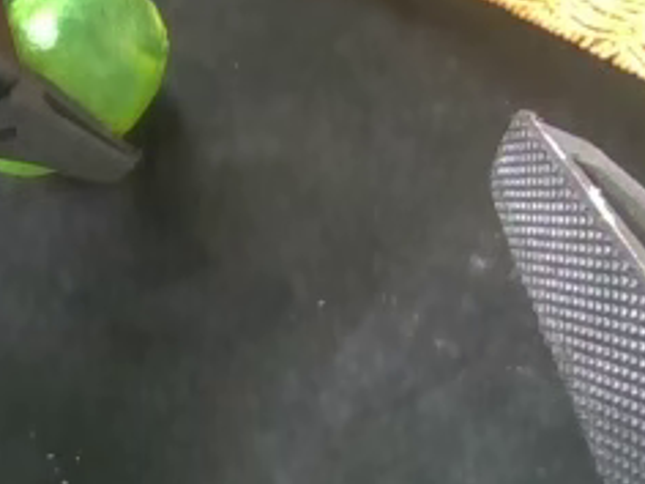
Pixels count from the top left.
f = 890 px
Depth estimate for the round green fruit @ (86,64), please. 27.6 cm
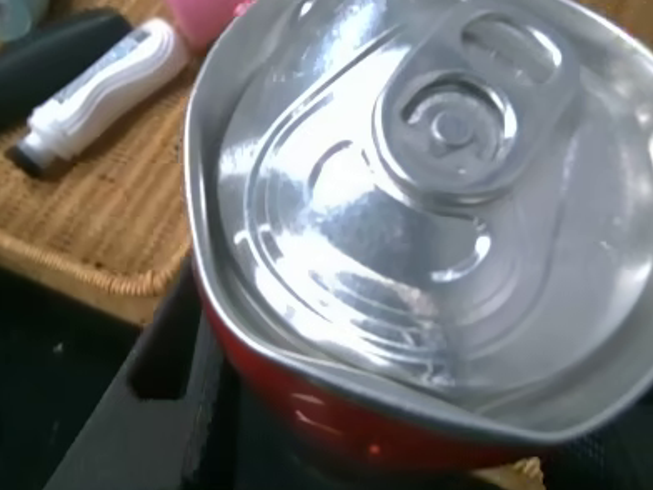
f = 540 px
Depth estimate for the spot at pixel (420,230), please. 8.2 cm
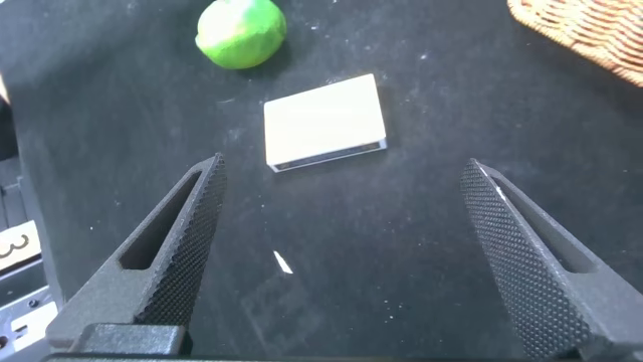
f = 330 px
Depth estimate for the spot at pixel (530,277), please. 8.6 cm
